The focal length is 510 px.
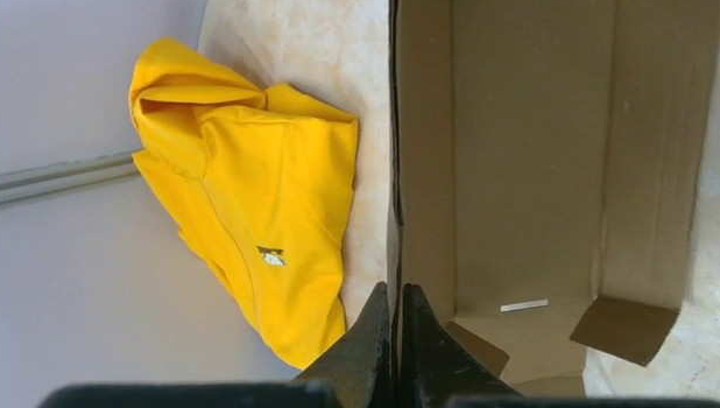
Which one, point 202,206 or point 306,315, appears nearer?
point 306,315

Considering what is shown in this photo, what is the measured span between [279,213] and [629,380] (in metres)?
0.31

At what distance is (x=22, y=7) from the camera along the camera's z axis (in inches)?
19.87

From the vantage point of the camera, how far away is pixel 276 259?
526 mm

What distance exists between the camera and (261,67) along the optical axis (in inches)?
21.01

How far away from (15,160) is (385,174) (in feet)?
1.66

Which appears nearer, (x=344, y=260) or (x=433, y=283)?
(x=433, y=283)

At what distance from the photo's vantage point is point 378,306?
0.389ft

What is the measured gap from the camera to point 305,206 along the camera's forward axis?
1.451 ft

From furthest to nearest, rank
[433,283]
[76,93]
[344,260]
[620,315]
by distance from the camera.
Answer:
[76,93], [344,260], [620,315], [433,283]

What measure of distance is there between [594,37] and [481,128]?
0.236 feet

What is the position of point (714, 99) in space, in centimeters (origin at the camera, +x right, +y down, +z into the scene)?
(16.7, -4.9, 22.5)

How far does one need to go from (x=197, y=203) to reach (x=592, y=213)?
551 mm

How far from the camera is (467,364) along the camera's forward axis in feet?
0.28

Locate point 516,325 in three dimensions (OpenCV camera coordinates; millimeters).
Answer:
(87, 68, 271)

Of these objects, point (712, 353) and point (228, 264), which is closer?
point (712, 353)

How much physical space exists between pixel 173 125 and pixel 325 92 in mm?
150

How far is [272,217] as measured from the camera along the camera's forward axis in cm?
48.3

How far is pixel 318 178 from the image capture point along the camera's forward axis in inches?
16.87

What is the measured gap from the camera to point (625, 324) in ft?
0.85

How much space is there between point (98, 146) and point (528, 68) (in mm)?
645

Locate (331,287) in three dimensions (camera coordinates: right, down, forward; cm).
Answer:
(-2.8, 8.3, 50.3)

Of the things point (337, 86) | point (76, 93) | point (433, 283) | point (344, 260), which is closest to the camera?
point (433, 283)
